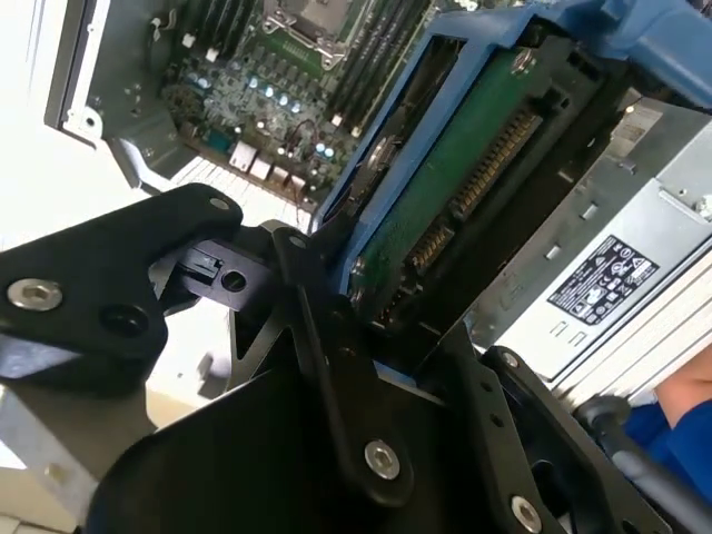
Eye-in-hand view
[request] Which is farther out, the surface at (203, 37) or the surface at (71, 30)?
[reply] surface at (203, 37)
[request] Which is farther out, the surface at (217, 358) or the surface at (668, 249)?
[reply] surface at (217, 358)
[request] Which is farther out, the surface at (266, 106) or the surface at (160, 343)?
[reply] surface at (266, 106)
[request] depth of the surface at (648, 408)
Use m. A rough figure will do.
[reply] 0.87
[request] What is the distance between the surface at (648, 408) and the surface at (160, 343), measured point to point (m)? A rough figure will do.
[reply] 1.04
